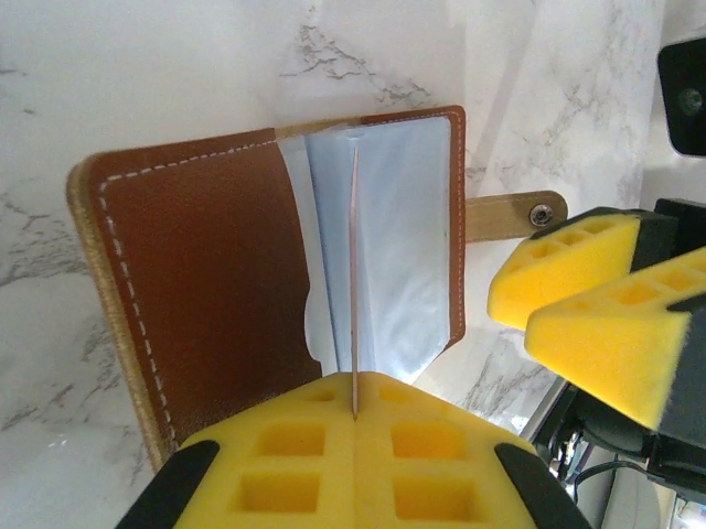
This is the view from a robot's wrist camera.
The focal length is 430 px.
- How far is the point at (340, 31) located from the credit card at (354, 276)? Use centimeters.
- about 7.3 centimeters
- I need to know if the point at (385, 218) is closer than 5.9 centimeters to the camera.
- no
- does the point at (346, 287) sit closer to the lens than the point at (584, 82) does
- yes
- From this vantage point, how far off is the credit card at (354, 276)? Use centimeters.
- about 12.6 centimeters
